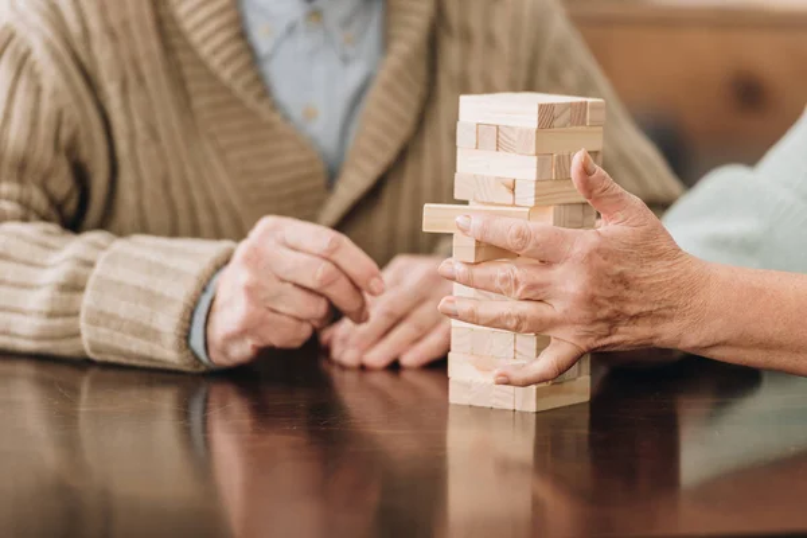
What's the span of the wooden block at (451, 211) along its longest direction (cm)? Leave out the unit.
8.2
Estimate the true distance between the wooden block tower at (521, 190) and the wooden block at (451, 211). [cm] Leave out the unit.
4.3
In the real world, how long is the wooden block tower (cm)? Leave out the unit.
18.8
